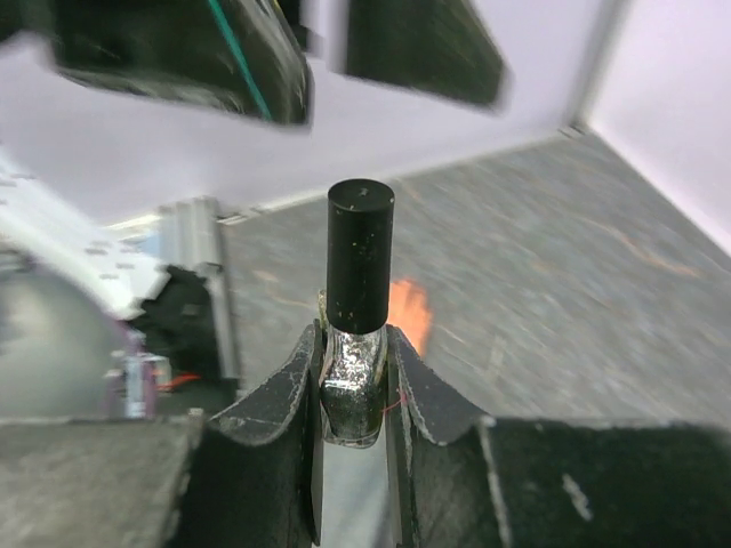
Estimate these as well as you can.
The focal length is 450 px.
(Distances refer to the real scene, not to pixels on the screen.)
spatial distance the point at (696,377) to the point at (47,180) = 92.5cm
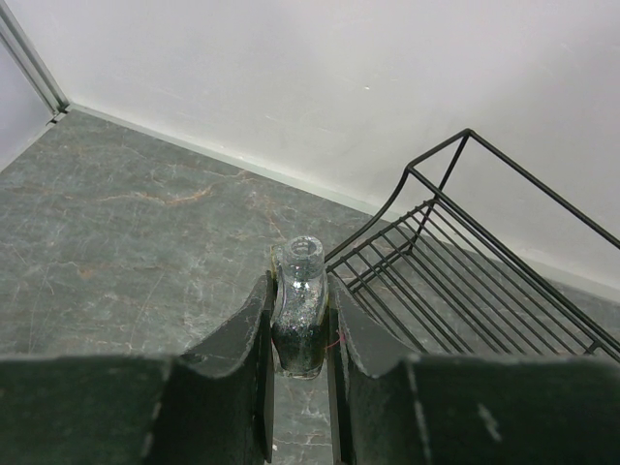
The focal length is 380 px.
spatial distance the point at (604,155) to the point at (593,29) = 14.5cm
